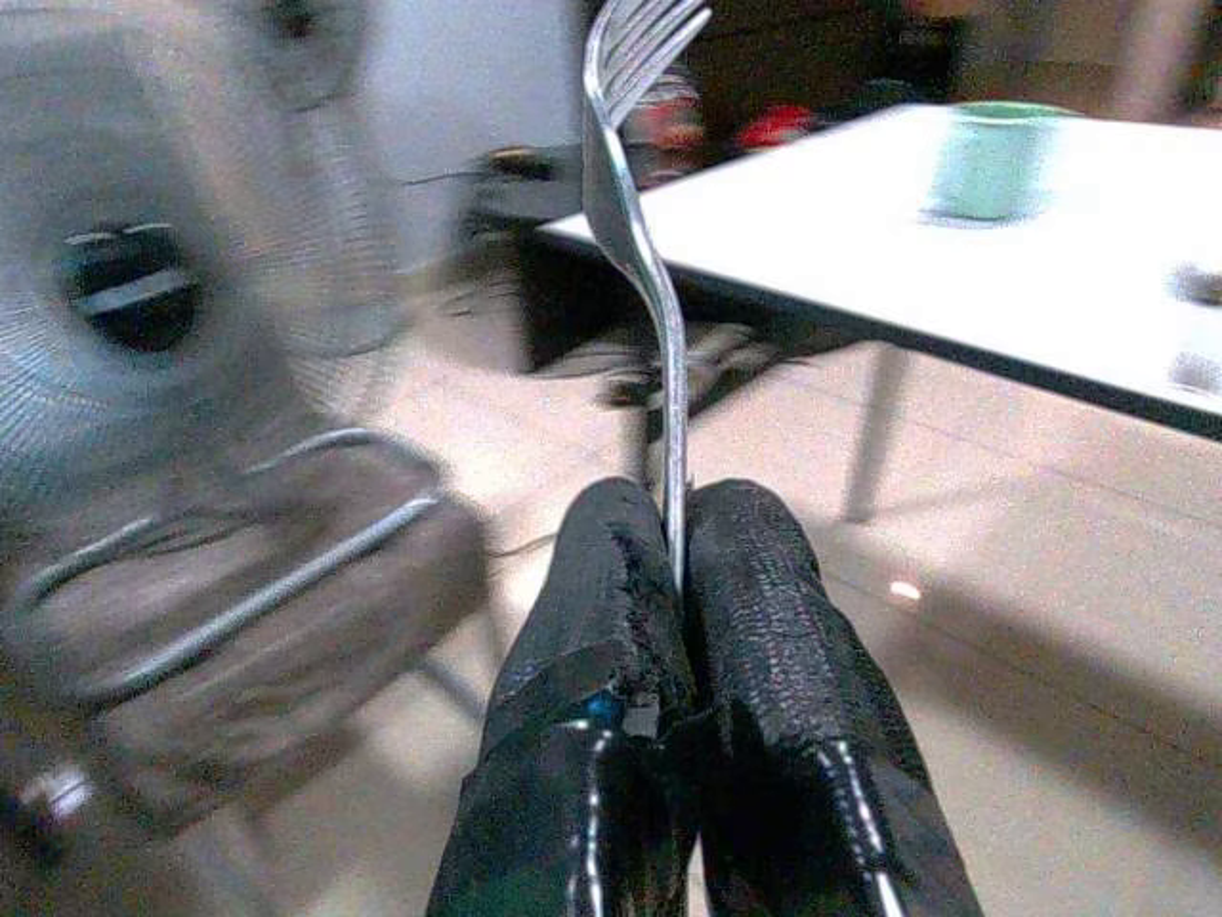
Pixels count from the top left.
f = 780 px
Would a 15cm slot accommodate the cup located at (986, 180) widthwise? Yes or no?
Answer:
yes
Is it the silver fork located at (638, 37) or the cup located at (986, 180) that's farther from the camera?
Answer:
the cup
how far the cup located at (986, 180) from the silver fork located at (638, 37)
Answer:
about 22.7in
